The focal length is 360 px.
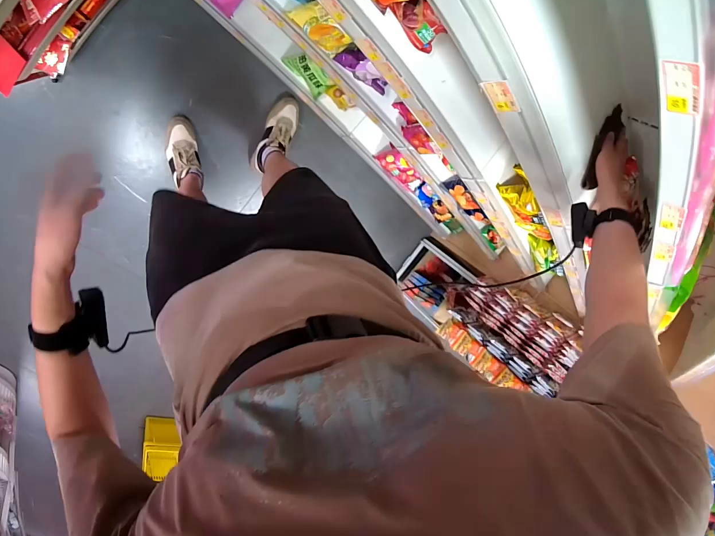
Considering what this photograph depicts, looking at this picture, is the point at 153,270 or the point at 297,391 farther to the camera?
the point at 153,270

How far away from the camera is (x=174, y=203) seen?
25.43 inches

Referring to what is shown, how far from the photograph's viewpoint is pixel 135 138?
35.95 inches

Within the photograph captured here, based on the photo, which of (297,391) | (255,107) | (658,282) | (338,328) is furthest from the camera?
(255,107)

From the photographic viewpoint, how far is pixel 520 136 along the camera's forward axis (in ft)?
1.37

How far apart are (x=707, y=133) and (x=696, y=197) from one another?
0.10m

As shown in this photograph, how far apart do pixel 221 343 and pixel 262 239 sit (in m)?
0.28

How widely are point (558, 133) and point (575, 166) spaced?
0.380ft

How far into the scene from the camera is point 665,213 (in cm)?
27.2

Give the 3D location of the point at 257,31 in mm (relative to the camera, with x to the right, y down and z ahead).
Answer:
(-299, -658, 815)

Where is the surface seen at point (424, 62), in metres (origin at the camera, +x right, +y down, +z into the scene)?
(0.113, -0.357, 0.534)

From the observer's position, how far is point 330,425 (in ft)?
0.83

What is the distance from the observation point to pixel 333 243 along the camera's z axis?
60.8 cm

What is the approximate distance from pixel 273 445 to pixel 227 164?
1.12 metres

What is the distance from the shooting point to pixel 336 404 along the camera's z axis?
26.1 centimetres

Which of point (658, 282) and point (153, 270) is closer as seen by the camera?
point (658, 282)

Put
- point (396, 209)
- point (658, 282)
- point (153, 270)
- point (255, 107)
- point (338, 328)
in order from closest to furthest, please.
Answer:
point (338, 328), point (658, 282), point (153, 270), point (255, 107), point (396, 209)

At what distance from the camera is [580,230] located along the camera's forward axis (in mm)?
467

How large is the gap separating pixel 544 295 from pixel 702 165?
1.14 meters

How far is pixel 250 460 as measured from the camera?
0.676 feet

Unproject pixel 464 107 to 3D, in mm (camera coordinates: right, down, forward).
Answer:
(213, -318, 634)

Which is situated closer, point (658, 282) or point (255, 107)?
point (658, 282)

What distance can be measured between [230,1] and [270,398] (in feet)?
3.04
